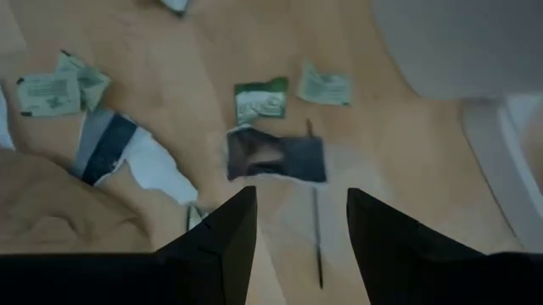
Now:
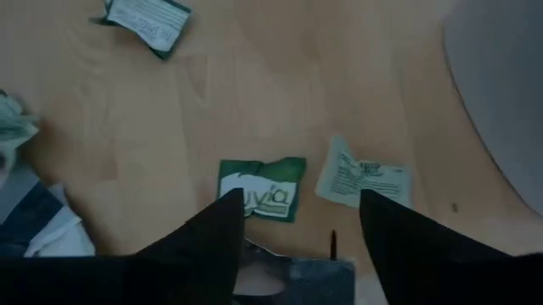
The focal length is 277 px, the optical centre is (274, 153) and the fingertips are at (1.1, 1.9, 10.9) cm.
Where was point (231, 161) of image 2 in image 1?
[241, 84]
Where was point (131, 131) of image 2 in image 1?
[167, 73]
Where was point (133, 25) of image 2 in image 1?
out of view
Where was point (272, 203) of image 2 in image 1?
[270, 106]
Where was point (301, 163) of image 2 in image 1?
[285, 80]
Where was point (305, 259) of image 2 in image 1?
[294, 137]
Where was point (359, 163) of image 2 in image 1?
[319, 76]
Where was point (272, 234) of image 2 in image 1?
[273, 126]
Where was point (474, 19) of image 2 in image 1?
out of view
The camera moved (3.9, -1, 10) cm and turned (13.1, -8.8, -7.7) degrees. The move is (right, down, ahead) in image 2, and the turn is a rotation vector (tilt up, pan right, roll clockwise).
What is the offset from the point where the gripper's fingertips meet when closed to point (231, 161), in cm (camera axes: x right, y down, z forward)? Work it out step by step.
In image 1: (241, 84)
Lens distortion: small
Without the rotation = (241, 84) rotated by (-13.1, 8.8, 7.7) degrees = (289, 148)
Shift in x = 289 - 231 = 58 px
Pixels from centre = 289 - 274 = 15 px
Depth = (focal length * move right - pixels from centre * move ahead) / shift = (277 * 3.9 - 15 * 10) / 58 = (1080.3 - 150) / 58 = 930.3 / 58 = 16.0 cm
Right of the camera = (x - centre x) * depth / focal length = (231 - 274) * 16.0 / 277 = -2.5 cm
Down from the camera = (y - centre y) * depth / focal length = (161 - 153) * 16.0 / 277 = 0.5 cm
Offset = (right, down, depth) - fingertips = (-2.5, 0.5, 16.0) - (1.1, 1.9, 10.9) = (-3.6, -1.4, 5.1) cm
Between the fingers? no
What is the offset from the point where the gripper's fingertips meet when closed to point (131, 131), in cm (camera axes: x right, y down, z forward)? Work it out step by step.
In image 1: (167, 73)
Lens distortion: small
Without the rotation = (167, 73) rotated by (-13.1, 8.8, 7.7) degrees = (223, 131)
Shift in x = 223 - 131 = 92 px
Pixels from centre = 223 - 274 = -51 px
Depth = (focal length * move right - pixels from centre * move ahead) / shift = (277 * 3.9 - (-51) * 10) / 92 = (1080.3 - (-510)) / 92 = 1590.3 / 92 = 17.3 cm
Right of the camera = (x - centre x) * depth / focal length = (131 - 274) * 17.3 / 277 = -8.9 cm
Down from the camera = (y - centre y) * depth / focal length = (131 - 153) * 17.3 / 277 = -1.4 cm
Offset = (right, down, depth) - fingertips = (-8.9, -1.4, 17.3) - (1.1, 1.9, 10.9) = (-10.0, -3.3, 6.4) cm
Between the fingers? no
